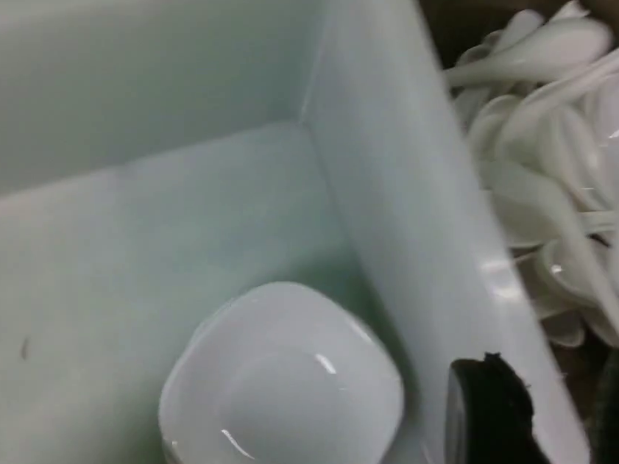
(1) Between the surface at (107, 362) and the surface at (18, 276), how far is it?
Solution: approximately 3.4 inches
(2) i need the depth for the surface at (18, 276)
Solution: approximately 17.7 inches
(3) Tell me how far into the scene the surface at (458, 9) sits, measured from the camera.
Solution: approximately 19.0 inches
